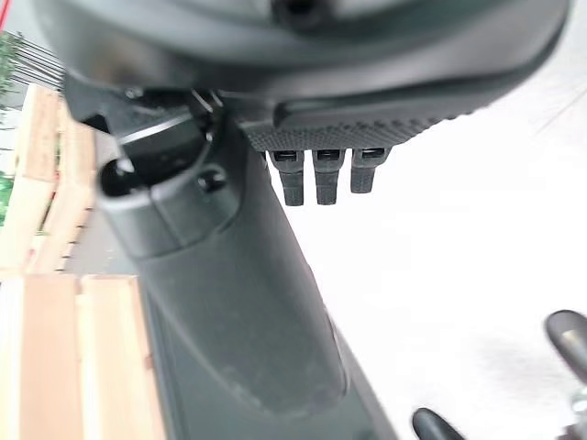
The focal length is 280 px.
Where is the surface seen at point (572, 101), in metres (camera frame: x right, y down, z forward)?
(0.474, -0.215, 0.451)

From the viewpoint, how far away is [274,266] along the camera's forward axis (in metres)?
0.06

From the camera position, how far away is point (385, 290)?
60.1 cm

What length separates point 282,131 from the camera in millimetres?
71

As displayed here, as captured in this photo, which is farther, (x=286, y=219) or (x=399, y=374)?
(x=399, y=374)

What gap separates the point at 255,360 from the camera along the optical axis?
0.07m

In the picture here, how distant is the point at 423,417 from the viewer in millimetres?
519

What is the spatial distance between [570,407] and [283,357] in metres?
0.60

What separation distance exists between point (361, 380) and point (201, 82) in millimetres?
684

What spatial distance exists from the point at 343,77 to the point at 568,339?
582mm

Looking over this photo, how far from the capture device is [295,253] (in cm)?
6.6

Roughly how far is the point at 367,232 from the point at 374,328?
0.21m

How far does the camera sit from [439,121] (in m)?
0.06

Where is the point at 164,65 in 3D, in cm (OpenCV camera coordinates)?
(-2.0, -2.5, 4.3)

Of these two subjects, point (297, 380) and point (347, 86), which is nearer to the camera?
point (347, 86)

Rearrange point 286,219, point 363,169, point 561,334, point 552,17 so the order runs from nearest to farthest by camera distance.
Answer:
point 552,17 → point 286,219 → point 363,169 → point 561,334

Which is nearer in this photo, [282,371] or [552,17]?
[552,17]

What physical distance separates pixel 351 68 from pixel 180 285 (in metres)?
0.05

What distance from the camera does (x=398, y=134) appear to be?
0.240ft

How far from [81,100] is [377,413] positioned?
69.9cm

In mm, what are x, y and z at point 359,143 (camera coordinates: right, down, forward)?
(21, -26, 83)

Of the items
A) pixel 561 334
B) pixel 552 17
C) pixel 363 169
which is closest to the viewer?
pixel 552 17

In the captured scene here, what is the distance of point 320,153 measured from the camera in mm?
135
